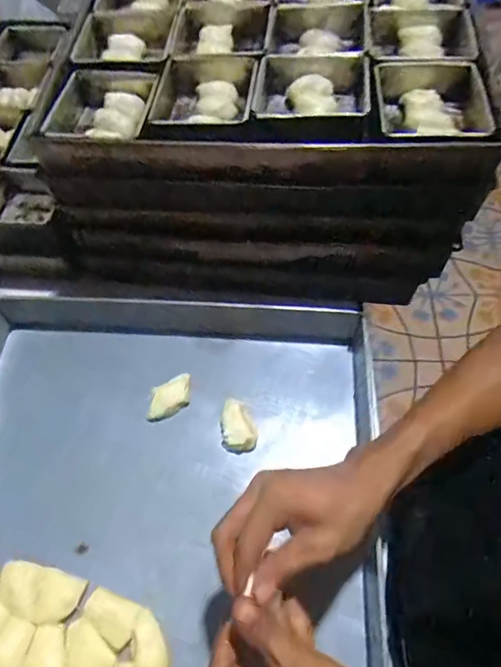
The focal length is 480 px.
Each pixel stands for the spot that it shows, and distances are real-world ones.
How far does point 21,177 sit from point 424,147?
0.516 m

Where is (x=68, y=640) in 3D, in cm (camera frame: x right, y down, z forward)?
(-17.0, 28.6, 45.0)

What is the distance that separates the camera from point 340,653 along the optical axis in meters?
0.495

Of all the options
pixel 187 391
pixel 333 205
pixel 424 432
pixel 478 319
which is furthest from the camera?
pixel 478 319

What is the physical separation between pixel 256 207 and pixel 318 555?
0.354 meters

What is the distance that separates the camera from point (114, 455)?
536mm

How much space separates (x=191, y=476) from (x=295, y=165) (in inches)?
13.66

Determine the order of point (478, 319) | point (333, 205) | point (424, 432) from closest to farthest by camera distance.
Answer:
point (424, 432), point (333, 205), point (478, 319)

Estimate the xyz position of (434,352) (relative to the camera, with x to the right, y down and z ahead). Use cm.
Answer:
(60.0, 6.2, 159.3)

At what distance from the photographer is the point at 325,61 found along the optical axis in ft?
1.641

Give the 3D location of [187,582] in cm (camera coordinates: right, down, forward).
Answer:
(-6.4, 24.9, 48.6)

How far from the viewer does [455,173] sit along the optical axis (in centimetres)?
44.9

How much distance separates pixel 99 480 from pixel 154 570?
109mm

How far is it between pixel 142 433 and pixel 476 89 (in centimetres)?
51.2

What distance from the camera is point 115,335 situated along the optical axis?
1.996ft

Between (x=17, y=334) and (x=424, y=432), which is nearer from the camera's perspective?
(x=424, y=432)

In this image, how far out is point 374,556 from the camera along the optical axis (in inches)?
18.70

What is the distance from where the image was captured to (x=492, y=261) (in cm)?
179.5

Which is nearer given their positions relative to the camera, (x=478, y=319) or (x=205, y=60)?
(x=205, y=60)

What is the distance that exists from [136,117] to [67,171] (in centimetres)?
9.5

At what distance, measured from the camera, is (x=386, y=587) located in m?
0.445

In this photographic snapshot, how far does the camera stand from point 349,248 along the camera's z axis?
566 millimetres
